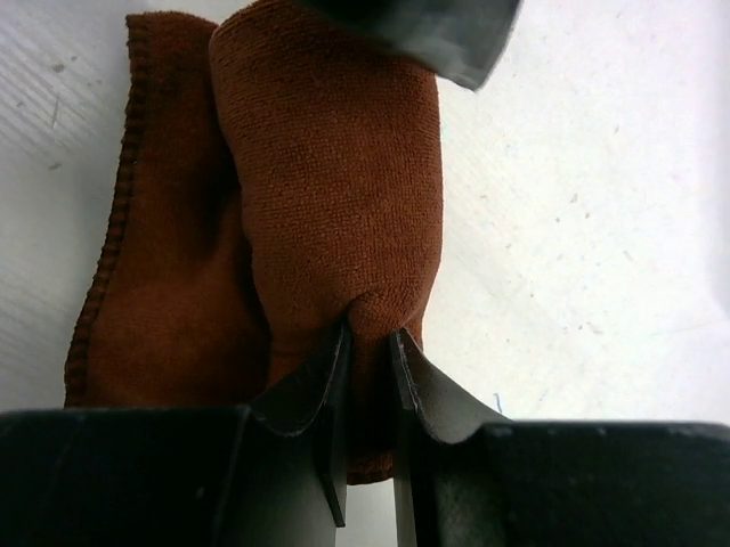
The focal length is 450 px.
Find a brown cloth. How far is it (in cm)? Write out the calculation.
Pixel: (236, 256)
Endpoints: (113, 204), (437, 262)
Size in pixels = sqrt((437 - 113)**2 + (262 - 204)**2) = 329 px
Actual size ~ 10.7 cm
Distance = focal length * actual size / size in pixels = 450 * 10.7 / 329 = 14.6 cm
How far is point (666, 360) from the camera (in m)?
0.313
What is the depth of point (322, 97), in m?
0.126
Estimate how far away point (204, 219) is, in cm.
15.6
